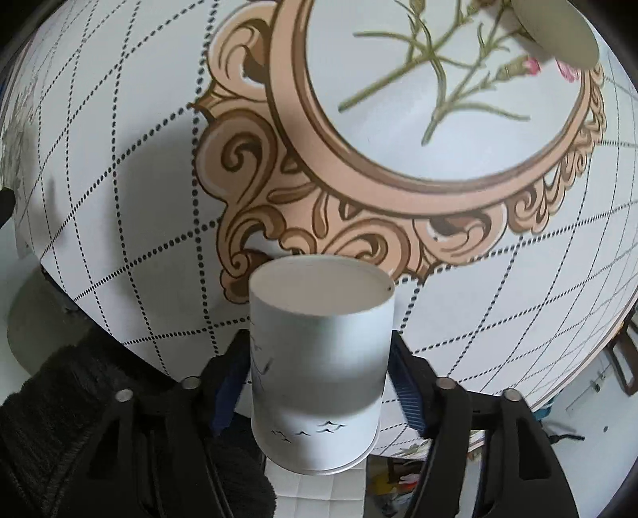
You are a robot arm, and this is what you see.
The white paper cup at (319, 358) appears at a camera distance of 6.9 centimetres.
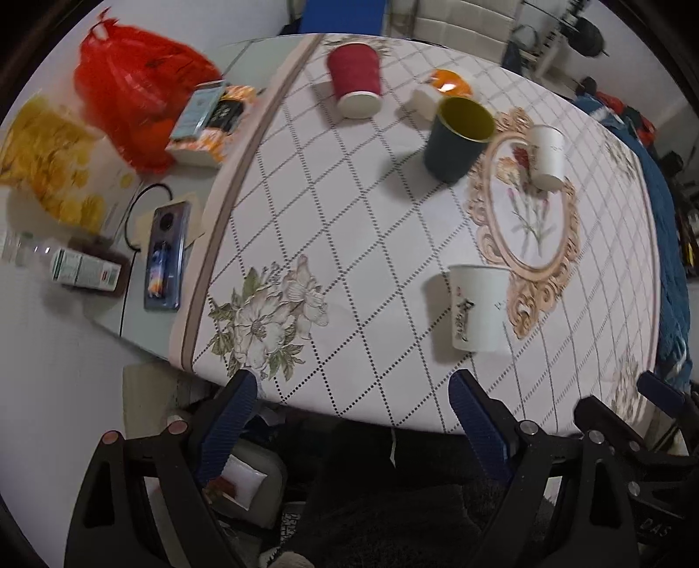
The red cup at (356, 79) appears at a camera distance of 26.9 centimetres.
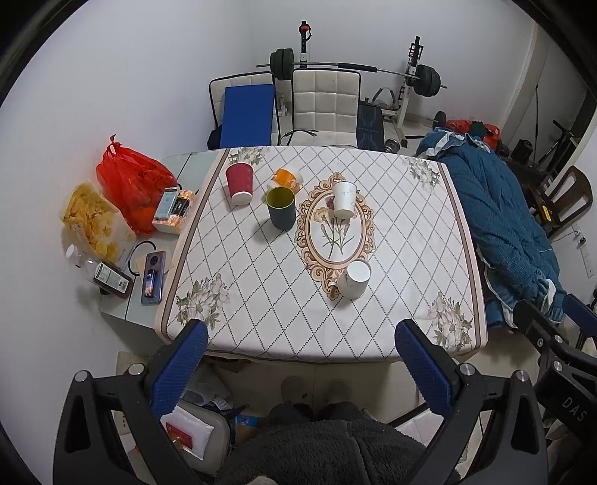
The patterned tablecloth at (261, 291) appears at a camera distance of 53.1 centimetres.
